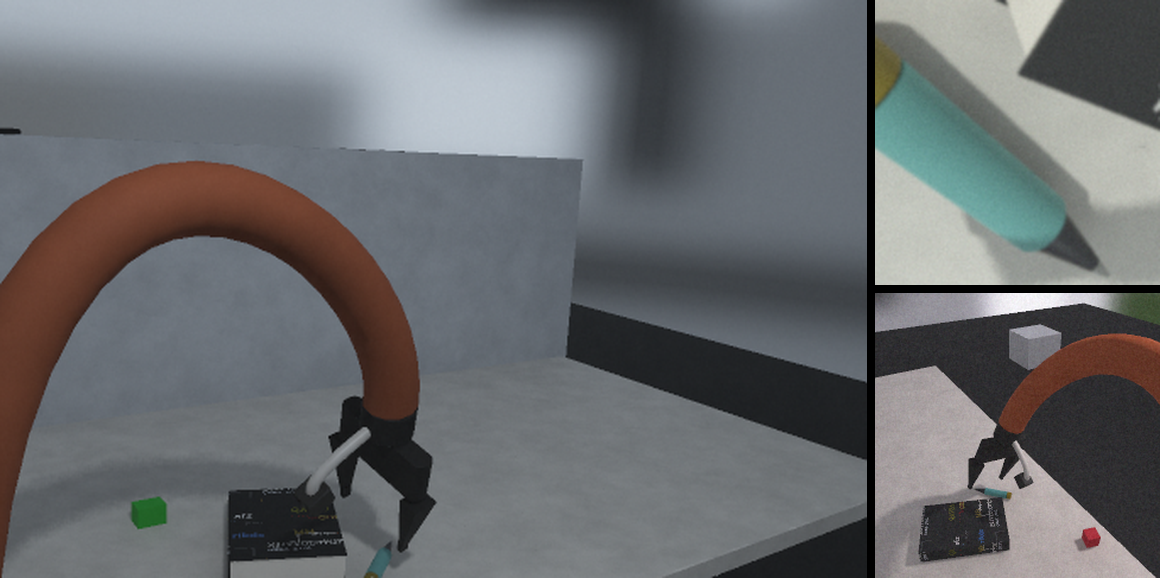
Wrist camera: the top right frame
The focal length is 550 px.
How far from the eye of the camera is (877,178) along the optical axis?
15.0cm

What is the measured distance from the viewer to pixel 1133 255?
0.624 ft

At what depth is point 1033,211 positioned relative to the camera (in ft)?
0.469

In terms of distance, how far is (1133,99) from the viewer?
10.6 cm
